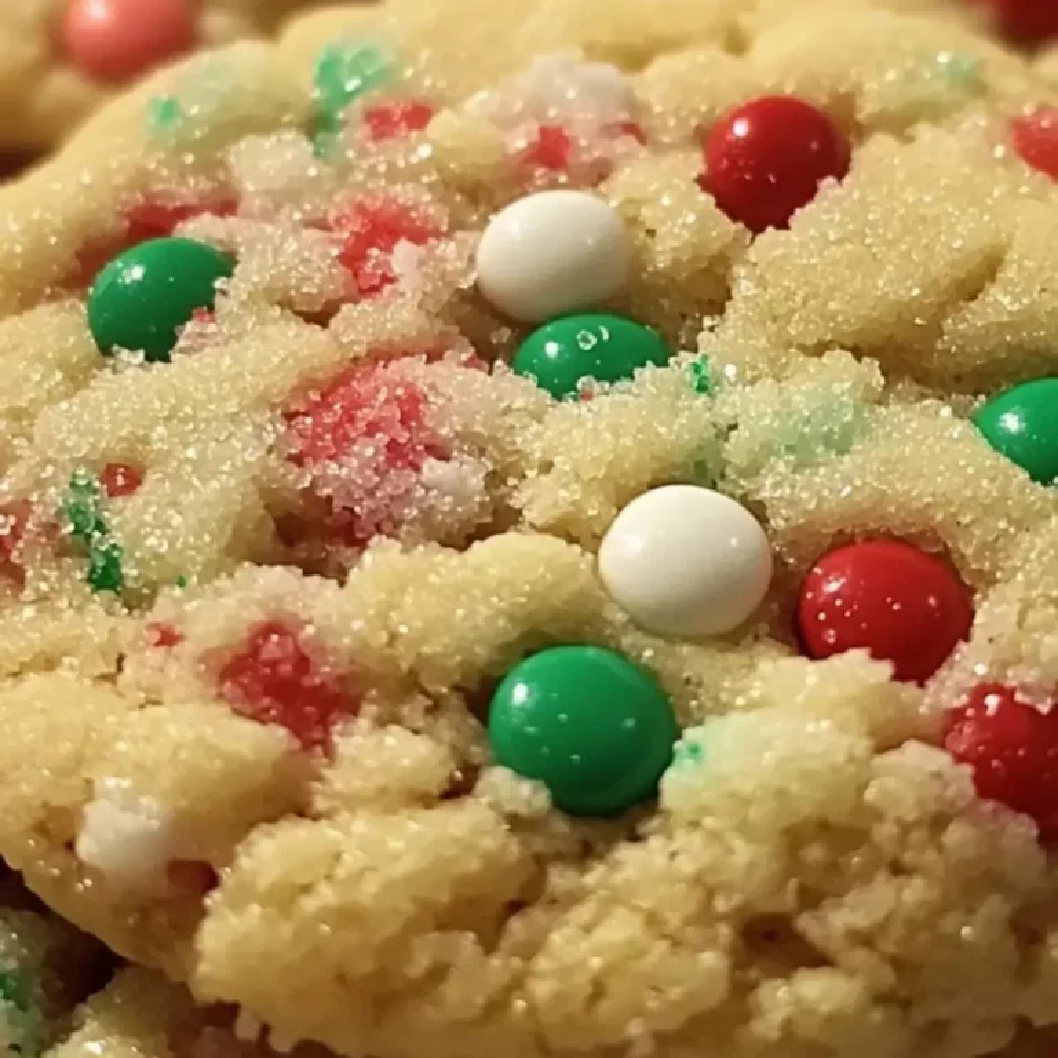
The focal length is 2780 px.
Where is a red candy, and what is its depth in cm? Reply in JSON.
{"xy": [885, 606], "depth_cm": 18.8}
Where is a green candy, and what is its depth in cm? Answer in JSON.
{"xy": [584, 729], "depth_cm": 18.2}
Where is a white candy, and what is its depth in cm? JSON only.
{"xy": [686, 562], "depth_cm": 19.0}
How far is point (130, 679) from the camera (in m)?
0.19
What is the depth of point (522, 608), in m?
0.19
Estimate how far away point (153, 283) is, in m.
0.21
